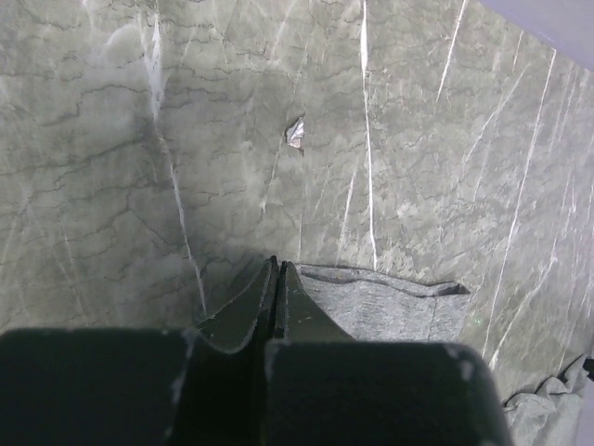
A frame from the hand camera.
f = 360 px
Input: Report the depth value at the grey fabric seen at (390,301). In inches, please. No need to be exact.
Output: 8 in
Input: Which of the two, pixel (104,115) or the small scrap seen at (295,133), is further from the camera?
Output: The small scrap seen at (295,133)
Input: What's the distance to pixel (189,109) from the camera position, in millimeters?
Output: 125 mm
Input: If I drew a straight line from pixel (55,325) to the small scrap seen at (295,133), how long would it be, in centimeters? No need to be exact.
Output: 11 cm
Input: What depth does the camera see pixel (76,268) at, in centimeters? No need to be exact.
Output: 11 cm
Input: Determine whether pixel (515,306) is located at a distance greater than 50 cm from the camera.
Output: No
